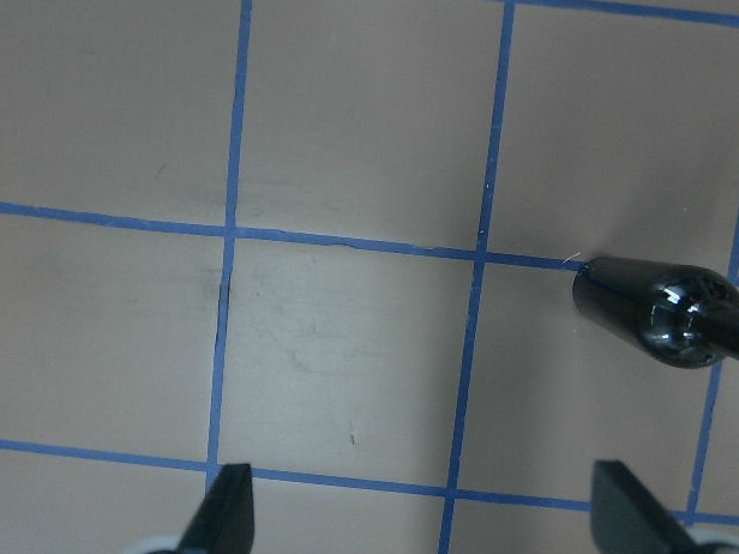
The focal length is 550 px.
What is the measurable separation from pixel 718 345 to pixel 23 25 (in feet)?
2.071

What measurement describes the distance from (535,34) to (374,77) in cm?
15.3

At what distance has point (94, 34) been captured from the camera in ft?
1.695

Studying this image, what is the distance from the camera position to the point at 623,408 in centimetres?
54.2

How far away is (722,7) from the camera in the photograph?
499 mm

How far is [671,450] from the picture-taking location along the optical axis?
1.788ft

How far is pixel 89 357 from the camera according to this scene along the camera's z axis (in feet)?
1.809

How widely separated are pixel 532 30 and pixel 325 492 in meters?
0.486

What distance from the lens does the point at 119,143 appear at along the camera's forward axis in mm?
527

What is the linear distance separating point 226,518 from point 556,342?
0.466 metres

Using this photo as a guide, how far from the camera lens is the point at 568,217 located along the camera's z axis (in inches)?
20.61

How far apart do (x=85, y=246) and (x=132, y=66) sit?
17.6 centimetres

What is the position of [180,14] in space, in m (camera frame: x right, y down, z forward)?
(-0.175, -0.242, 0.512)

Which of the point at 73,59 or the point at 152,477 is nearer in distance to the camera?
the point at 73,59

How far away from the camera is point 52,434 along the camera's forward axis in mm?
561

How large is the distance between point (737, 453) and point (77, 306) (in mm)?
666

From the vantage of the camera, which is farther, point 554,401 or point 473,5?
point 554,401

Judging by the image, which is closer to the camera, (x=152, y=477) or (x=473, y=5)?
(x=473, y=5)

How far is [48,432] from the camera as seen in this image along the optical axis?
56.1 cm

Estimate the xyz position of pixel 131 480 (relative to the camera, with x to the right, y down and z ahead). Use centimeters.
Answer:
(-24.0, 20.5, 56.4)

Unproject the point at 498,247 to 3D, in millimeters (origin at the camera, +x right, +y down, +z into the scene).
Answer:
(123, -28, 528)
